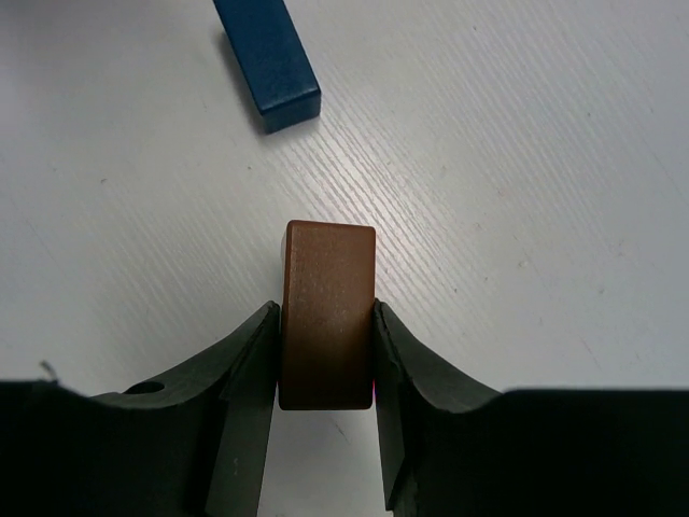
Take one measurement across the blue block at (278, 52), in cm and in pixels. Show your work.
Real size ≈ 2.9 cm
Opposite edges: (241, 68), (301, 43)
Size in pixels = √((301 - 241)² + (68 - 43)²) = 65 px
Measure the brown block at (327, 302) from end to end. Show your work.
Real size ≈ 5.8 cm
Opposite edges: (325, 408), (329, 223)
Size in pixels = √((329 - 325)² + (408 - 223)²) = 185 px
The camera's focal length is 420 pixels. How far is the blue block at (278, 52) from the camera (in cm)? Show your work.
Depth = focal length × real size / size in pixels = 420 × 2.9 / 65 = 18.7 cm
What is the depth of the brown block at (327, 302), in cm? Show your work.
Depth = focal length × real size / size in pixels = 420 × 5.8 / 185 = 13.2 cm
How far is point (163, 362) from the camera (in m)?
0.208
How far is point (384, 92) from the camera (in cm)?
22.1
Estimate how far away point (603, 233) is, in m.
0.228
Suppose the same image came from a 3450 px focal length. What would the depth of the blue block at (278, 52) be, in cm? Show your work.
Depth = focal length × real size / size in pixels = 3450 × 2.9 / 65 = 153.9 cm
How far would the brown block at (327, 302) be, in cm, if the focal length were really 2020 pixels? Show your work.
Depth = focal length × real size / size in pixels = 2020 × 5.8 / 185 = 63.3 cm
